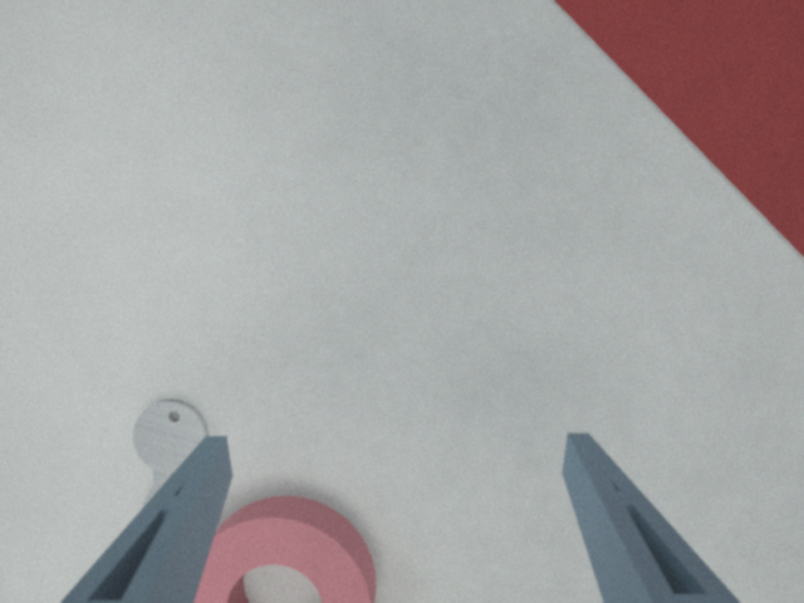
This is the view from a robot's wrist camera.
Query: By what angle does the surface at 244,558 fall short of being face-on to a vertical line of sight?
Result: 0 degrees
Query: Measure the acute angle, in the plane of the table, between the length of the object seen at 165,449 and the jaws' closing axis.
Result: 89 degrees
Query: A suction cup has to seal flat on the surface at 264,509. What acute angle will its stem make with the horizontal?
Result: 0 degrees
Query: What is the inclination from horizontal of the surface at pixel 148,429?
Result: 0 degrees
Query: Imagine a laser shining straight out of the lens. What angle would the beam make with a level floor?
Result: 86 degrees
